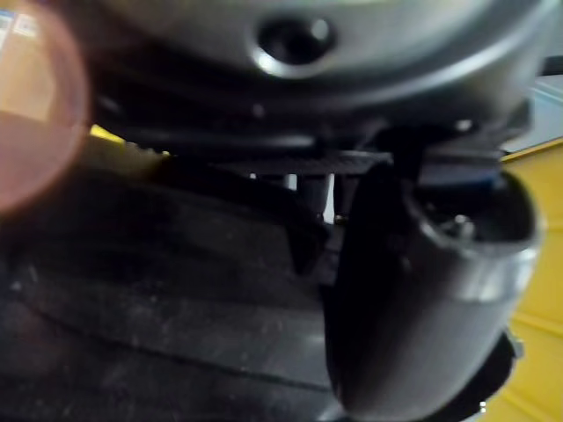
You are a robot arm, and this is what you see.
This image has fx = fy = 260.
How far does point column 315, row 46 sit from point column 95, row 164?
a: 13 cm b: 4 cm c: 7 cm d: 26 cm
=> c
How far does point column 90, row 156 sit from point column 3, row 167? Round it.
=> 2 cm
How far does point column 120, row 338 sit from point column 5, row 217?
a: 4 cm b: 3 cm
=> a
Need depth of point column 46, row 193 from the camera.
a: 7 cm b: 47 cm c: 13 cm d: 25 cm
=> a
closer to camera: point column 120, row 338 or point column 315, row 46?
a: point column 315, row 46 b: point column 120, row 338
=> a
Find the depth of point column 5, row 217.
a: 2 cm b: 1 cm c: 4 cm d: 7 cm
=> d
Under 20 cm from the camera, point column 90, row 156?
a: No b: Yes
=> b
